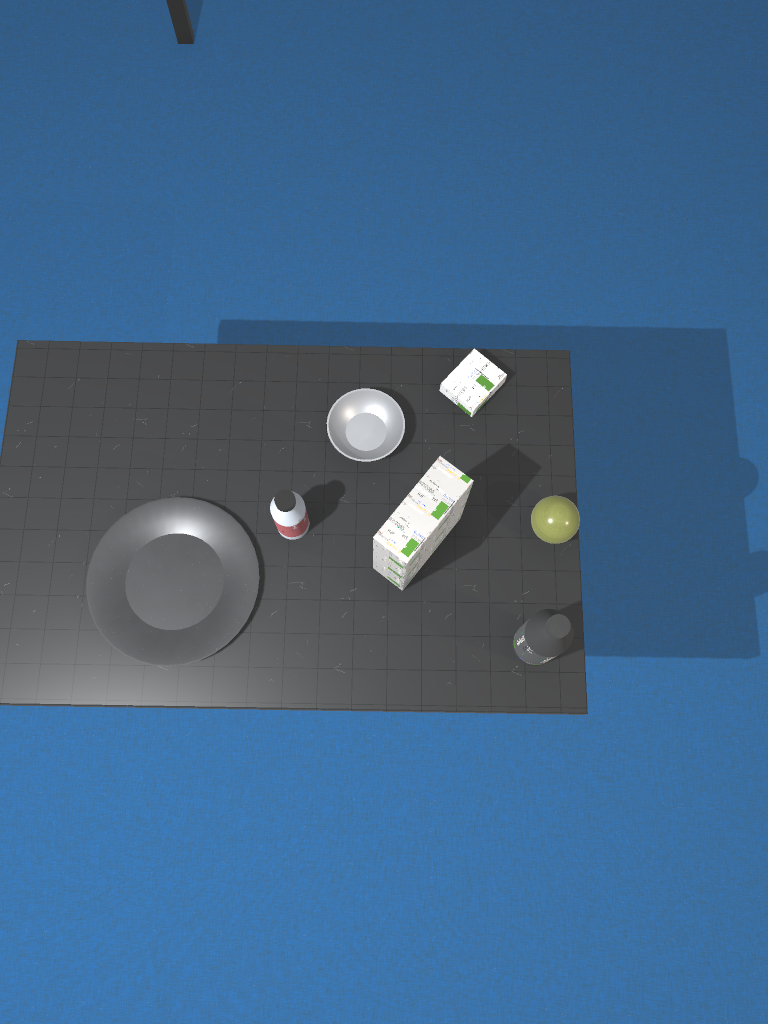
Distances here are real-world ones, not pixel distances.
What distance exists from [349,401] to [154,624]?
0.459m

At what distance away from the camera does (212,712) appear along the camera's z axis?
2.179 m

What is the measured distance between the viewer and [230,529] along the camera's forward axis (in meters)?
1.330

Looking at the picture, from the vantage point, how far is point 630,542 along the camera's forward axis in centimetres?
231.4

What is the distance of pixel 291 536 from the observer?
132.2 centimetres

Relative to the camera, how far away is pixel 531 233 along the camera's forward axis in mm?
2576

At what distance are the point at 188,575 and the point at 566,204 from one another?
185.1 cm

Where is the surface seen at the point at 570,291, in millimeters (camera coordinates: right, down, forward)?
(545, -645, 2523)

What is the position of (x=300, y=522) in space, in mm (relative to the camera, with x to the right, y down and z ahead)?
(-123, 15, 1273)

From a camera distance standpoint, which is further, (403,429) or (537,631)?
(403,429)

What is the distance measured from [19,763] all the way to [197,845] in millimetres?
491

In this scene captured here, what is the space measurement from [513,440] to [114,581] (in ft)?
2.169

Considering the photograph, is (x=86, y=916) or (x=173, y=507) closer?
(x=173, y=507)

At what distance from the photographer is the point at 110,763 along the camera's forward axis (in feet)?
7.029

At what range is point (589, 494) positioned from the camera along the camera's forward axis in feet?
7.711

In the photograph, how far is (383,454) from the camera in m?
1.354

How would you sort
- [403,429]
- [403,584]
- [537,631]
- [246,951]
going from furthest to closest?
[246,951] → [403,429] → [403,584] → [537,631]
